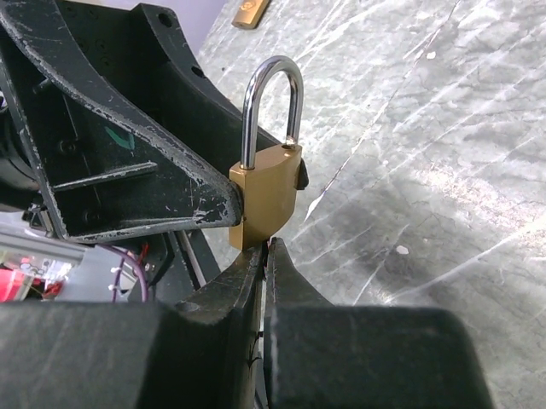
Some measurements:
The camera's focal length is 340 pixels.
Estimate the depth separation of point (330, 157) relative to point (245, 198). Use millimetres.
Subtracting the depth of point (245, 198) from that of point (330, 157) gives 165 mm.

Estimate the depth separation of point (465, 237) relative to point (153, 173). Use millimetres.
Subtracting the depth of point (153, 173) from that of point (465, 237) gives 60 mm.

Estimate the depth separation of point (138, 196) relative to point (235, 321). Use millimetres.
Subtracting the depth of point (235, 321) from that of point (138, 196) gives 69 mm.

Judging from the image, how far is point (245, 198) from point (138, 196)? Use millimetres.
Measured point to point, point (245, 198) and point (138, 196) are 46 mm apart.

What's the spatial distance between point (330, 157) and point (153, 173)? Use millimetres.
distance from point (330, 157) to point (153, 173) is roughly 183 mm

Tell me how far into the scene point (130, 82) sits, measured from the camera. Use millimetres.
Point (130, 82) appears at a camera distance of 165 mm.

Please compute the straight-line distance between point (130, 82) and point (465, 237). Use millimetres.
From point (130, 82) to point (465, 237) it is 192 mm.

